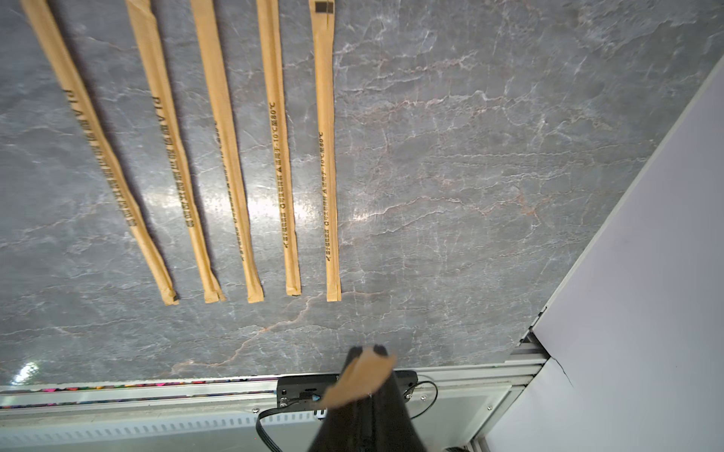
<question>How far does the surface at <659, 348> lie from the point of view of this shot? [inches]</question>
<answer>Around 11.2 in.</answer>
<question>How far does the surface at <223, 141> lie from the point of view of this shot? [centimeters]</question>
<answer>17.4 cm.</answer>
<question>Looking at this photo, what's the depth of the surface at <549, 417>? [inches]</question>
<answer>The surface at <549, 417> sits about 16.1 in away.</answer>
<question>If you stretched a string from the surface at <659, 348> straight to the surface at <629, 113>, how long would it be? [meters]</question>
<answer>I'd say 0.254 m.</answer>
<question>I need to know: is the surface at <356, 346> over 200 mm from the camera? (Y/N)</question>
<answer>Y</answer>
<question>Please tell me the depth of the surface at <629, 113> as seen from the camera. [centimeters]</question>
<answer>Approximately 21.0 cm.</answer>
